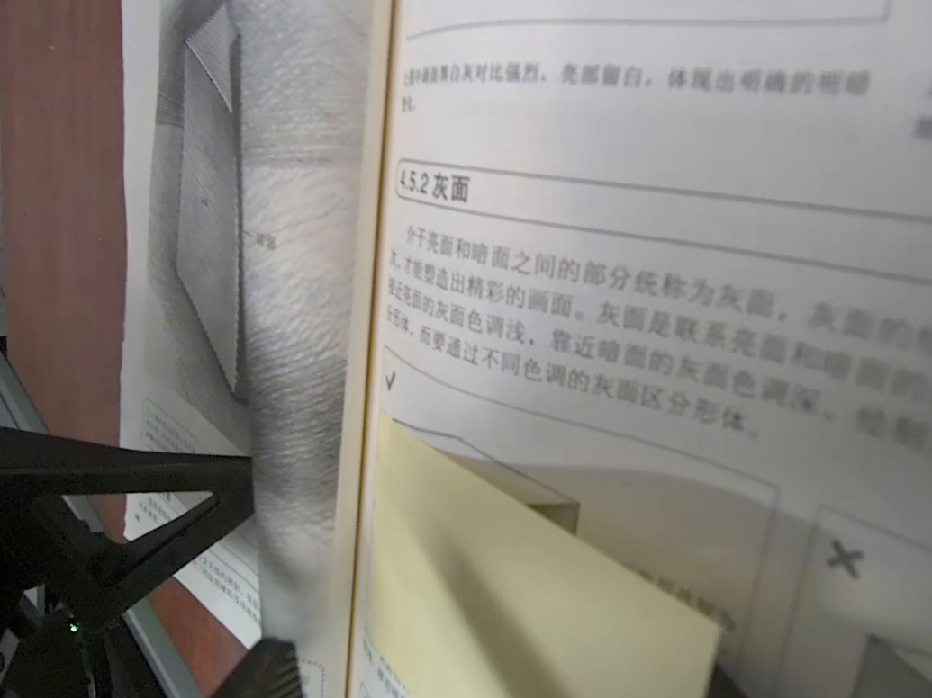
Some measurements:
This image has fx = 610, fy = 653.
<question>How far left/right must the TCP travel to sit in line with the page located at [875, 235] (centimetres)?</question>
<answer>right 4.8 centimeters</answer>
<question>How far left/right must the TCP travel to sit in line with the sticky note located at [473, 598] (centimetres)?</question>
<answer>left 0.2 centimeters</answer>
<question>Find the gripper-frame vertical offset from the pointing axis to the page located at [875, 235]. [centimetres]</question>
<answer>up 6.4 centimeters</answer>
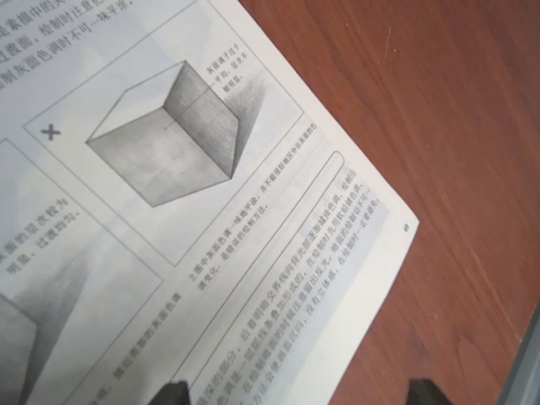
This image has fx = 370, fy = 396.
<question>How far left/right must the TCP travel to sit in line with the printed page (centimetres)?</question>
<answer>left 6.3 centimeters</answer>
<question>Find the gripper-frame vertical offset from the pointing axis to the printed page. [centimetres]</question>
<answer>up 3.1 centimeters</answer>
